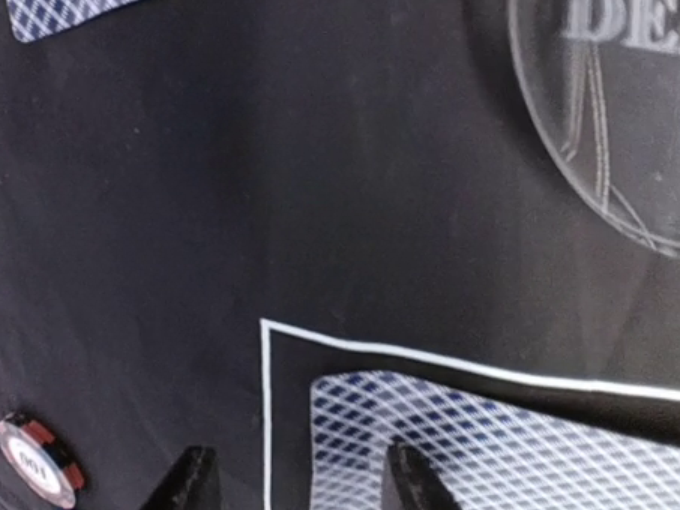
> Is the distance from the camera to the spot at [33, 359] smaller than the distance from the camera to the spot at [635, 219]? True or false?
False.
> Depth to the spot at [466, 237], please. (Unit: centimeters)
7.5cm.
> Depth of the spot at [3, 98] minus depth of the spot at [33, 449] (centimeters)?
-4.9cm.
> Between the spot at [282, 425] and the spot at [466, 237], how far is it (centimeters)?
5.6cm.
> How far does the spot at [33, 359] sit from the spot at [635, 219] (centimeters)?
14.8cm.
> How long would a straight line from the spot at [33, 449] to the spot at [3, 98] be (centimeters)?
11.6cm.
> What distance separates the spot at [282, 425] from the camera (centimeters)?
10.3cm.
